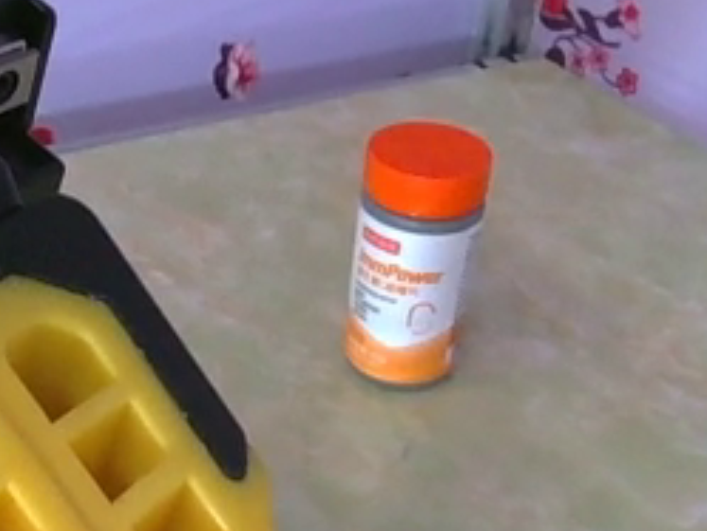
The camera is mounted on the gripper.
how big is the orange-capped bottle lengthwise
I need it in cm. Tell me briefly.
That's around 11.5 cm.
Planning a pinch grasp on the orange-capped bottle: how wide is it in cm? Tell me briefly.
Just about 4.6 cm.
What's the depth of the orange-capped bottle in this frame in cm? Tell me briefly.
The orange-capped bottle sits about 44.2 cm away.
